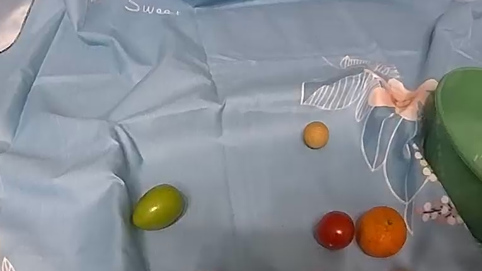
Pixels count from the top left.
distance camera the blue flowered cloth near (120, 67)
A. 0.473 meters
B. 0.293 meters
A
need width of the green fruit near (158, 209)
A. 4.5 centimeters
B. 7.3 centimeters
A
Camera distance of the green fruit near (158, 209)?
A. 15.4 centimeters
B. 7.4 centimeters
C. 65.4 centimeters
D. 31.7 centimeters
D
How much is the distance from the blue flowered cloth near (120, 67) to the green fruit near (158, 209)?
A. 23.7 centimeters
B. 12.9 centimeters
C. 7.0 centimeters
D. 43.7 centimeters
A
